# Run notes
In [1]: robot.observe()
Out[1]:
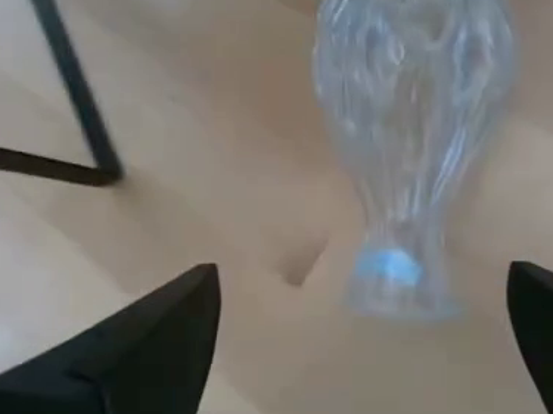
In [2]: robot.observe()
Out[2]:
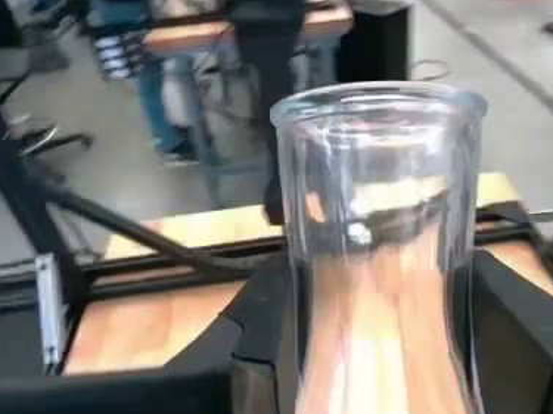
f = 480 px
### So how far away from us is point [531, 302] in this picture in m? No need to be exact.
Roughly 0.07 m

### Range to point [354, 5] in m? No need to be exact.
Roughly 2.77 m

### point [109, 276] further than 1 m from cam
No

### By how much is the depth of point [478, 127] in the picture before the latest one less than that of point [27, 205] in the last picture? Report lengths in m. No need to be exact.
0.50 m

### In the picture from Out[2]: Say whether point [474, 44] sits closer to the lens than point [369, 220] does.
No

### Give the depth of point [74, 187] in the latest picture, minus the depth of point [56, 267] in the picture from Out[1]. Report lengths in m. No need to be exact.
2.40 m

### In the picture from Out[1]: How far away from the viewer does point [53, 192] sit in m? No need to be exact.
Roughly 0.25 m

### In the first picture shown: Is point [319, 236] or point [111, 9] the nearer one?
Point [319, 236]

